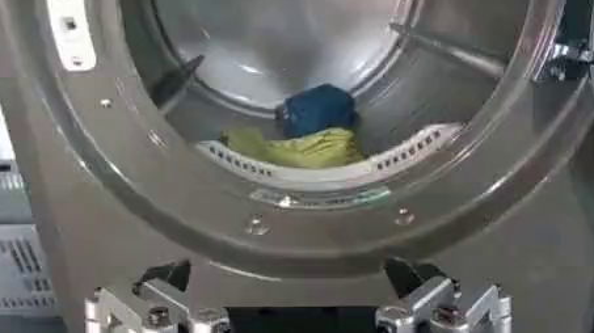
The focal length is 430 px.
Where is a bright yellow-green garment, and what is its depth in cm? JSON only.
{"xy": [328, 148], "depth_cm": 8.5}
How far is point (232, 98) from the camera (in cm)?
11.6
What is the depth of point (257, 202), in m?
0.052
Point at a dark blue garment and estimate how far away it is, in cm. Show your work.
Location: (319, 110)
Endpoints: (277, 116), (354, 104)
Span in the image = sqrt((354 - 277)^2 + (116 - 104)^2) = 78 px
True span ≈ 2.0 cm
Distance from the camera = focal length * true span / span in the image = 430 * 2.0 / 78 = 11.0 cm
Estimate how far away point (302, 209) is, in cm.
5.2
